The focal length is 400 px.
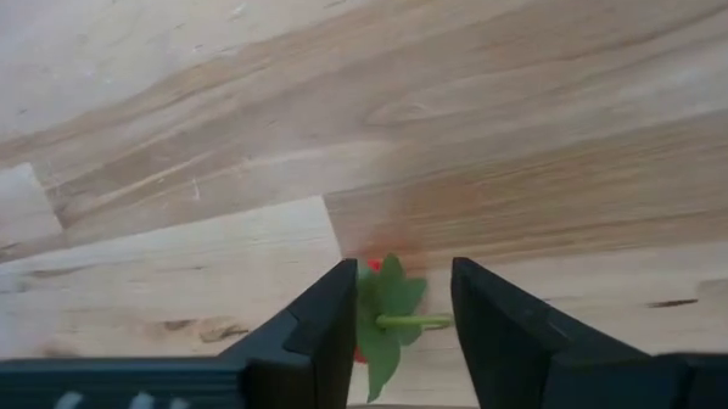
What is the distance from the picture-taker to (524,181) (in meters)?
0.11

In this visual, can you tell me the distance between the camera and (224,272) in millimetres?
166

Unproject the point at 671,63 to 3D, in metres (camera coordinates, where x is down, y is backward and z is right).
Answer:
(-0.033, -0.092, 0.073)

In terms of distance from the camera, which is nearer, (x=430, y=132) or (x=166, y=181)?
(x=430, y=132)

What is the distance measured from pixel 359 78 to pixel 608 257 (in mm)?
89

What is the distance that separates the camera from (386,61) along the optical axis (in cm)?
11.5

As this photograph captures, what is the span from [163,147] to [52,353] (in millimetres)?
176

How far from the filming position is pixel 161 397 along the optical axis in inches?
1.43

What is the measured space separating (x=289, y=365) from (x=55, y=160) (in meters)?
0.19

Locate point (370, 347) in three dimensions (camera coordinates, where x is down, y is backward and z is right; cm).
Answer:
(4.7, -13.0, 0.2)

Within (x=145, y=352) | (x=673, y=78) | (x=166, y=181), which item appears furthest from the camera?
(x=145, y=352)

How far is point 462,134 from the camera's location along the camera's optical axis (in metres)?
0.11

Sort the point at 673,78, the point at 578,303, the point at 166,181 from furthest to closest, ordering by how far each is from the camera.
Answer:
the point at 166,181 → the point at 578,303 → the point at 673,78

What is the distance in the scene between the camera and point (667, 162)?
0.10 meters

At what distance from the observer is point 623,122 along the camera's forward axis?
0.10 m

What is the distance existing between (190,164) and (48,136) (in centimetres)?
7.7

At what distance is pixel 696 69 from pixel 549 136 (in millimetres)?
34

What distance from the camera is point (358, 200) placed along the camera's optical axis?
133 mm

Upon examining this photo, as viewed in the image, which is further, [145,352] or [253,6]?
[145,352]

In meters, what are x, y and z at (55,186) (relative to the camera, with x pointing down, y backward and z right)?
(-0.008, -0.186, -0.143)

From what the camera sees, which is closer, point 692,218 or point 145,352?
point 692,218

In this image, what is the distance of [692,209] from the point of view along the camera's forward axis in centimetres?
10.0

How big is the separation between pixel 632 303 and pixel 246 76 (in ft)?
0.46
